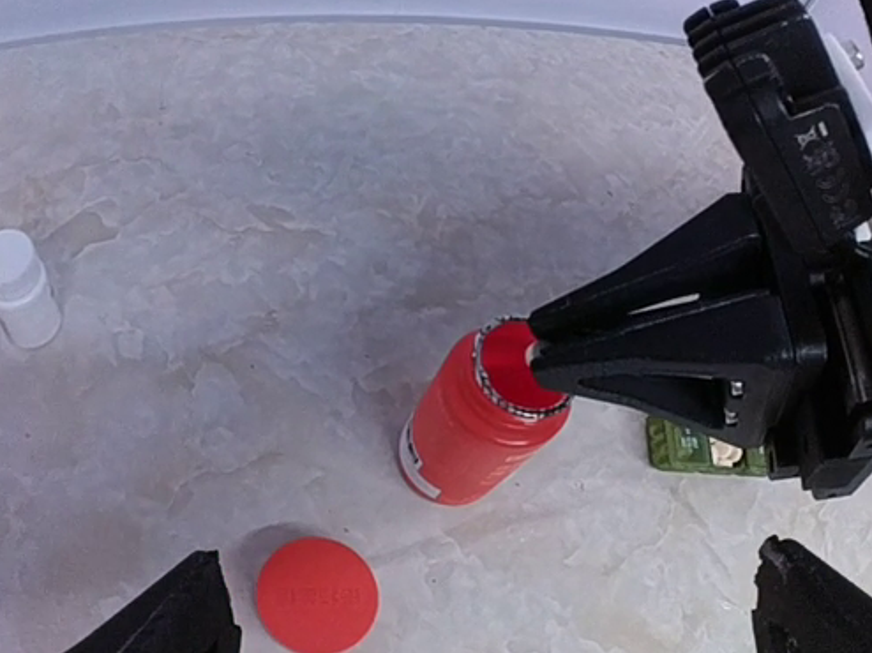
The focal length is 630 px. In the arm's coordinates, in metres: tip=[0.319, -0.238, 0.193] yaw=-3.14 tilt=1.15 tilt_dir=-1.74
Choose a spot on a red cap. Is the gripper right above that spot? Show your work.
Red cap: at (316, 588)
Going straight down, the gripper lands at: (347, 647)
Error right in the image ≈ -0.014 m
Error up in the image ≈ 0.024 m
Image right, in the arm's axes = (cos(yaw), sin(yaw)) = (cos(-3.14), sin(-3.14)) = (-1.000, -0.002)
Image up, in the arm's axes = (-sin(yaw), cos(yaw)) = (0.002, -1.000)
Move = error right × image right + error up × image up = -0.014 × (-1.000, -0.002) + 0.024 × (0.002, -1.000) = (0.014, -0.024) m
Target = tip + move = (0.319, -0.238) + (0.014, -0.024) = (0.333, -0.262) m
Length of the move = √(0.014² + (-0.024)²) = 0.028 m
Lined up (within 0.02 m)? 0.028 ≥ 0.02, so no
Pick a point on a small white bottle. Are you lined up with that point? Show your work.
Small white bottle: at (11, 269)
Going straight down, the gripper lands at: (347, 647)
Error right in the image ≈ -0.172 m
Error up in the image ≈ 0.121 m
Image right, in the arm's axes = (cos(yaw), sin(yaw)) = (cos(-3.14), sin(-3.14)) = (-1.000, -0.002)
Image up, in the arm's axes = (-sin(yaw), cos(yaw)) = (0.002, -1.000)
Move = error right × image right + error up × image up = -0.172 × (-1.000, -0.002) + 0.121 × (0.002, -1.000) = (0.172, -0.121) m
Target = tip + move = (0.319, -0.238) + (0.172, -0.121) = (0.491, -0.359) m
Length of the move = √(0.172² + (-0.121)²) = 0.210 m
Lined up (within 0.02 m)? 0.210 ≥ 0.02, so no
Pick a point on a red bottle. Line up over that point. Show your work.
Red bottle: at (486, 415)
Going straight down, the gripper lands at: (347, 647)
Error right in the image ≈ 0.032 m
Error up in the image ≈ 0.078 m
Image right, in the arm's axes = (cos(yaw), sin(yaw)) = (cos(-3.14), sin(-3.14)) = (-1.000, -0.002)
Image up, in the arm's axes = (-sin(yaw), cos(yaw)) = (0.002, -1.000)
Move = error right × image right + error up × image up = 0.032 × (-1.000, -0.002) + 0.078 × (0.002, -1.000) = (-0.032, -0.078) m
Target = tip + move = (0.319, -0.238) + (-0.032, -0.078) = (0.287, -0.316) m
Length of the move = √((-0.032)² + (-0.078)²) = 0.084 m
Lined up before the move (within 0.02 m)? 0.084 ≥ 0.02, so no
